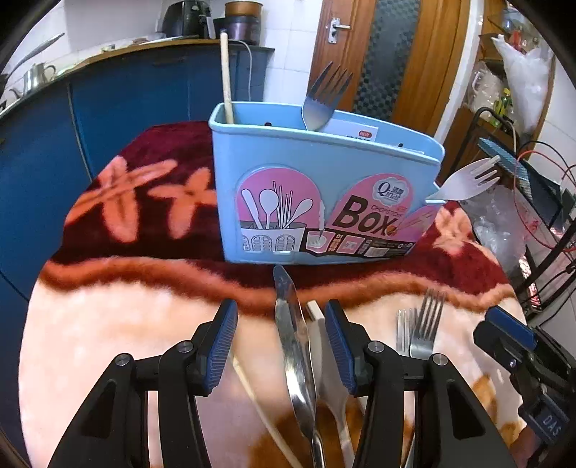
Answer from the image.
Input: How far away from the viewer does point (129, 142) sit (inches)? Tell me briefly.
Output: Measured from the camera, point (129, 142) is 20.0 inches away.
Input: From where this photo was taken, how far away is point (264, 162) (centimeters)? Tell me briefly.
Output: Measured from the camera, point (264, 162) is 11.0 centimeters away.
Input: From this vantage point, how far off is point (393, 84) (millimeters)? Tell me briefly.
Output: The estimated depth of point (393, 84) from the camera is 918 millimeters.
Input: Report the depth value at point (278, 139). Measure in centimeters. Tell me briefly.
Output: In camera coordinates, point (278, 139) has a depth of 9.9 centimeters.
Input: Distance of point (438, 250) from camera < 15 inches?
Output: Yep.
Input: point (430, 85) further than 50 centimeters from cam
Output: Yep.
